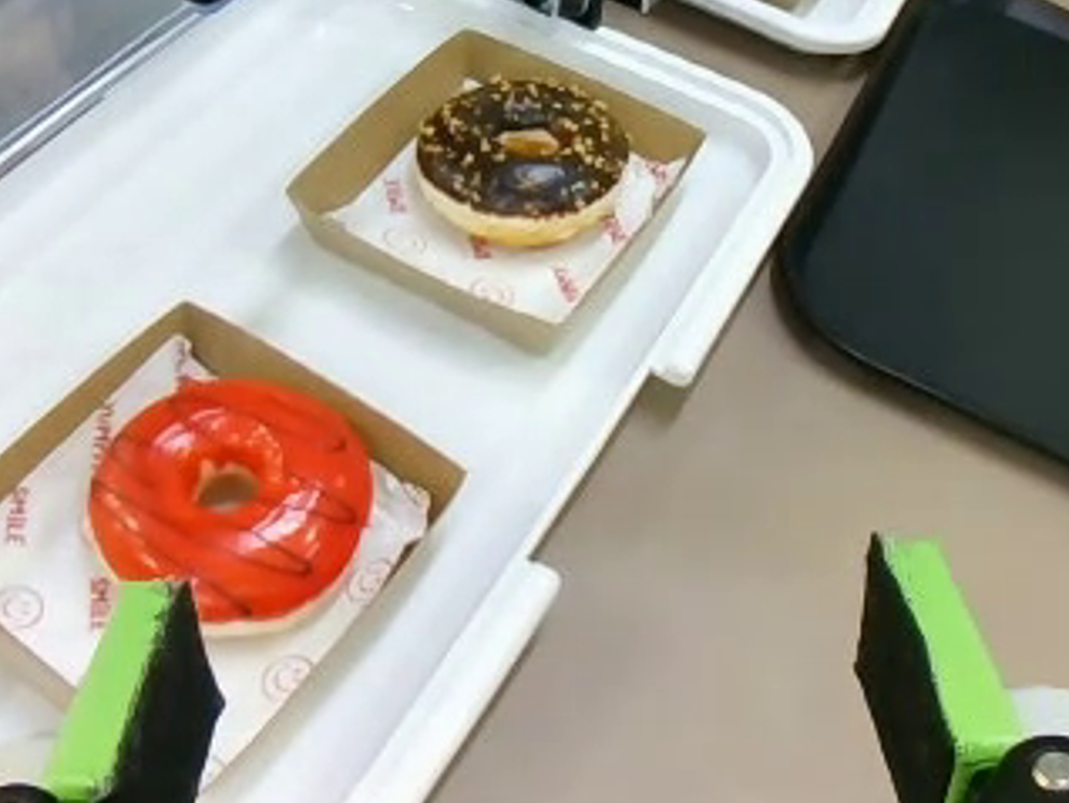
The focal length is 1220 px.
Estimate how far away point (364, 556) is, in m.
0.403
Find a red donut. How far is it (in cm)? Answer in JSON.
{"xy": [270, 448], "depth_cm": 40.0}
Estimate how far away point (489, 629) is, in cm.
37.6
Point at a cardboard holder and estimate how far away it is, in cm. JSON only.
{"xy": [351, 162], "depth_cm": 52.2}
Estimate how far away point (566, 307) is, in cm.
49.6
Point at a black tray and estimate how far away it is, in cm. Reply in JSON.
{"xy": [1047, 230], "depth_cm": 56.7}
